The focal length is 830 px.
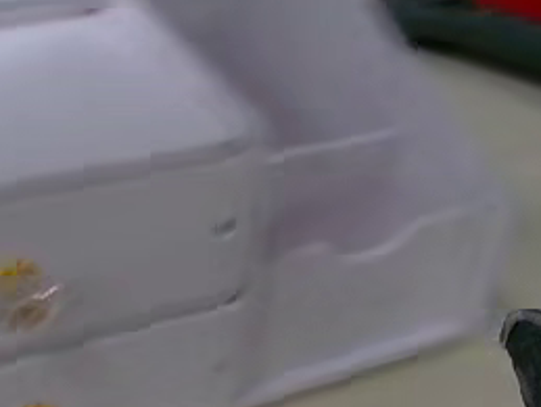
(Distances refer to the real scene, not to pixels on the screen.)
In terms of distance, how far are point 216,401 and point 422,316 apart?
0.315 feet

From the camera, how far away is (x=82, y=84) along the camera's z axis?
10.89 inches

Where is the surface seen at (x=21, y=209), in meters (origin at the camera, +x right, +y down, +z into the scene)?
(-0.068, 0.001, 0.220)

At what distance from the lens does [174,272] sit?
25.7 centimetres

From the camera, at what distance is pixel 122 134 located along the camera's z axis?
245 mm

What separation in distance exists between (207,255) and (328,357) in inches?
3.51

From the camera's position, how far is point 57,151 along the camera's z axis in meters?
0.233

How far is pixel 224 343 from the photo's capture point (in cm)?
28.3

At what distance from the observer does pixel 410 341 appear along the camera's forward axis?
34.2cm

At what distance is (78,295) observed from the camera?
24.2cm

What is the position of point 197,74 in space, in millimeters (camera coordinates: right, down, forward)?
(-25, -43, 280)

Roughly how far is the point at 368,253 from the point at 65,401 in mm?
123

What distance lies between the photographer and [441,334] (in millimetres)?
347

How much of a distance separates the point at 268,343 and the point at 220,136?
91 mm

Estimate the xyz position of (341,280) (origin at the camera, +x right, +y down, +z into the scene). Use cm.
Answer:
(2.5, 2.8, 30.9)

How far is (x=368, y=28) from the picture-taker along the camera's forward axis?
0.374 metres
